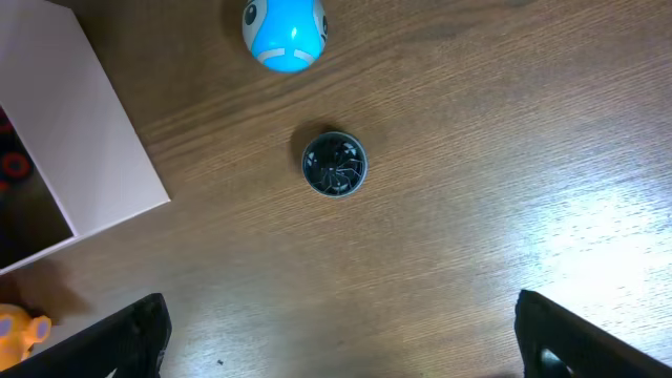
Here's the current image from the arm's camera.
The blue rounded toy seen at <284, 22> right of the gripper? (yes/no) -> no
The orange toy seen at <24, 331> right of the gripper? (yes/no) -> no
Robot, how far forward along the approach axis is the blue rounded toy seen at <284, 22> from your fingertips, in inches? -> 6.8 inches
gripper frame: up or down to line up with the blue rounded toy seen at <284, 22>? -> up
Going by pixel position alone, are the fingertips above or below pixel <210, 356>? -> above
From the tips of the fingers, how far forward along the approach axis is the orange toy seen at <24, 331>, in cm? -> 19.2 centimetres
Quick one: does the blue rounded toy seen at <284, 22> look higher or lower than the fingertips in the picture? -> higher
